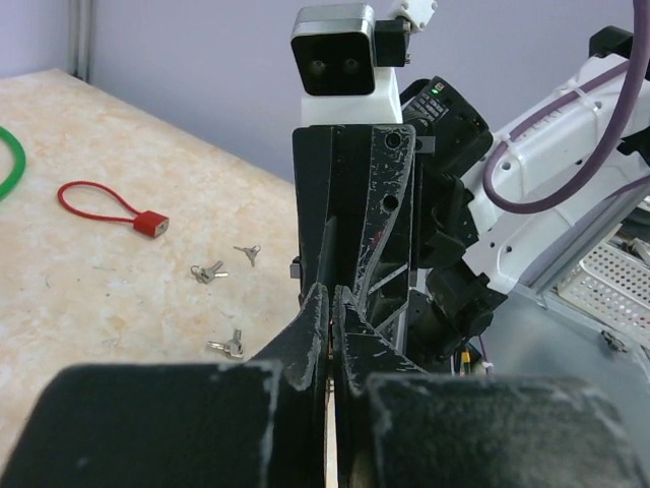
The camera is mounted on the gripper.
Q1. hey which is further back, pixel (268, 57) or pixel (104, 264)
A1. pixel (268, 57)

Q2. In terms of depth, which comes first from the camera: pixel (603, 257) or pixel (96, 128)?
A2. pixel (96, 128)

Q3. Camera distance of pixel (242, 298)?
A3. 0.499 meters

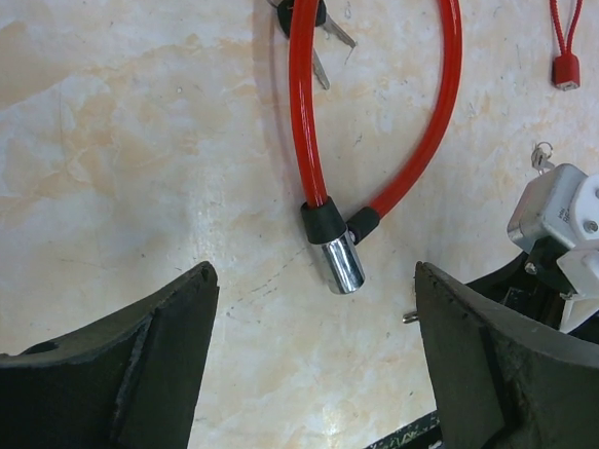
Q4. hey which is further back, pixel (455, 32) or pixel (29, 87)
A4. pixel (455, 32)

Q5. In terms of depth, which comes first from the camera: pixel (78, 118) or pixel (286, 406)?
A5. pixel (78, 118)

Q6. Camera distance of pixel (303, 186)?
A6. 0.230 meters

